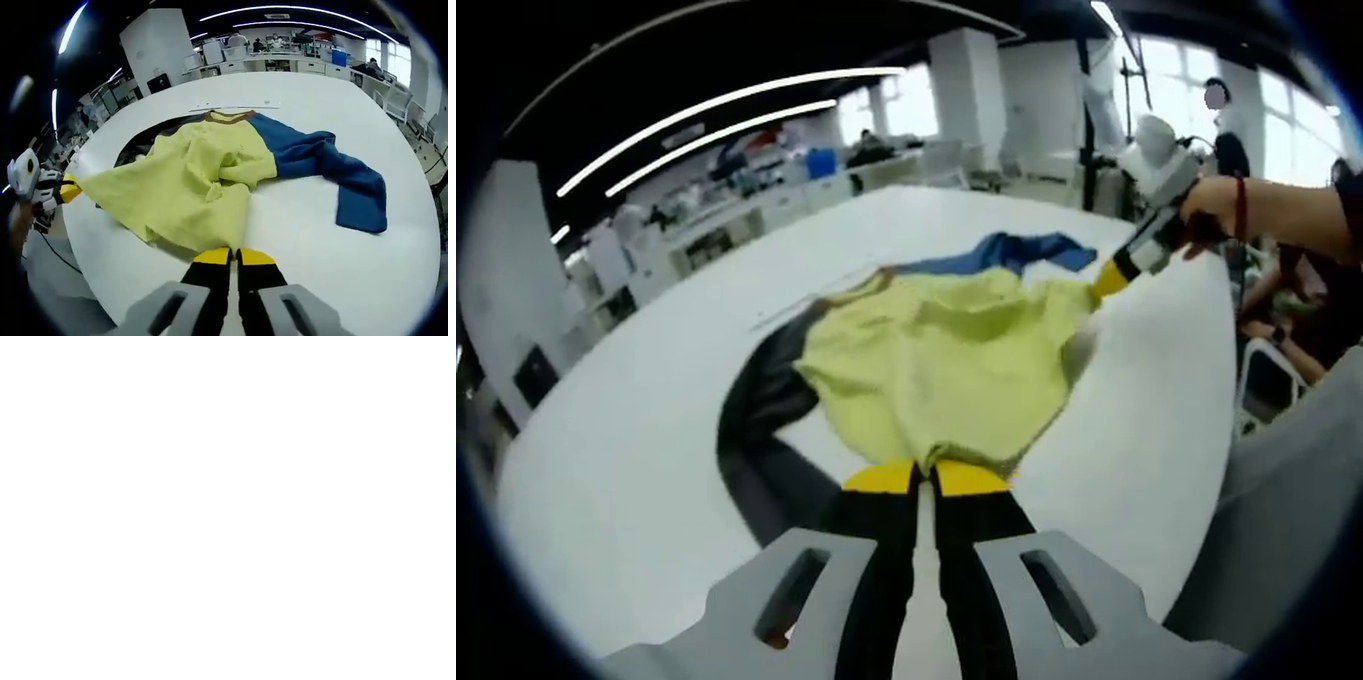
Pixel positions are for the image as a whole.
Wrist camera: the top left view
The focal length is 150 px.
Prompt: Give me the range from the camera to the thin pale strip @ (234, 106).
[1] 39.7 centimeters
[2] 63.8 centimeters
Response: 1

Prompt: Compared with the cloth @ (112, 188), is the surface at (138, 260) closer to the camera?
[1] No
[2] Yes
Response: 2

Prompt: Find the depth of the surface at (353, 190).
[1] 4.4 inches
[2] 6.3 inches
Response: 2

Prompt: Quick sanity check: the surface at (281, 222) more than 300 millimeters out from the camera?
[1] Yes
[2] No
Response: 2

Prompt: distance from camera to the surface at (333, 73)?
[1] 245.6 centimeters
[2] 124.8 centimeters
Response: 2

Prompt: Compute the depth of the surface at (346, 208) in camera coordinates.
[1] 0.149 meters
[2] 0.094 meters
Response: 1

